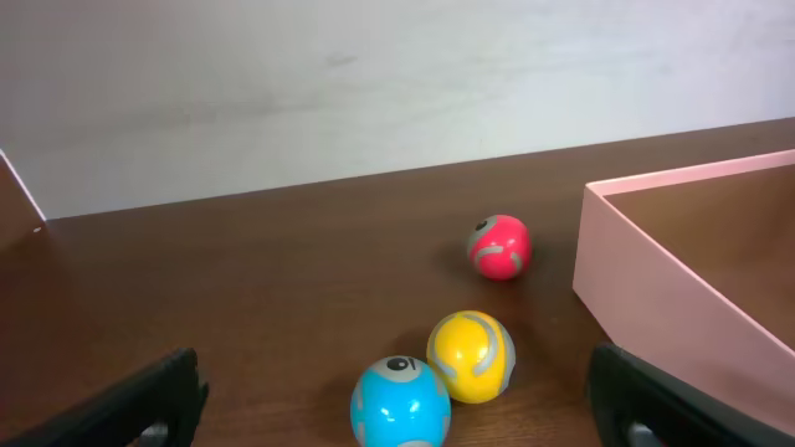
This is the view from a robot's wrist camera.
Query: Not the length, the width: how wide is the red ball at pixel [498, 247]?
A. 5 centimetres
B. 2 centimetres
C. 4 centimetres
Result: A
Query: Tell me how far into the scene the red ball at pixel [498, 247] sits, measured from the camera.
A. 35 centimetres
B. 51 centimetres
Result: A
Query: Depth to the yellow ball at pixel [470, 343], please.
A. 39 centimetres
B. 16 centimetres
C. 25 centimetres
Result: C
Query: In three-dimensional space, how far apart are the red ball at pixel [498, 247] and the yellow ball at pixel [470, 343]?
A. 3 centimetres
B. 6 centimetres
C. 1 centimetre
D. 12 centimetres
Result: D
